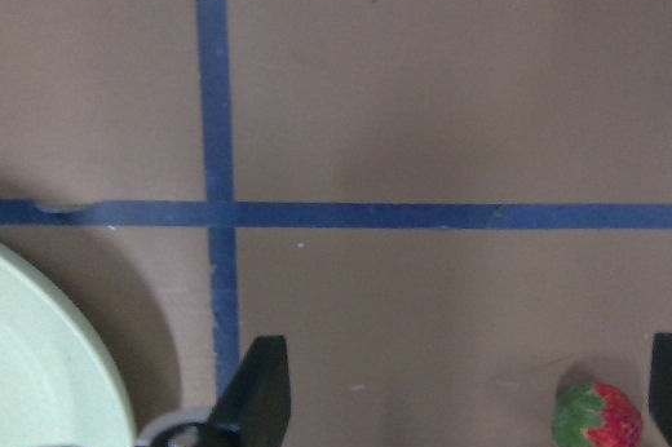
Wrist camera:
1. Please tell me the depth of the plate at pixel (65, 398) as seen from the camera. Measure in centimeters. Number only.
22.3
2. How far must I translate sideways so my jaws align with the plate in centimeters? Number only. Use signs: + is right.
-14.5
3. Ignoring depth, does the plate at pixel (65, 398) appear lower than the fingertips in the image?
yes
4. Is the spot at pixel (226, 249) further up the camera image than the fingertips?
yes
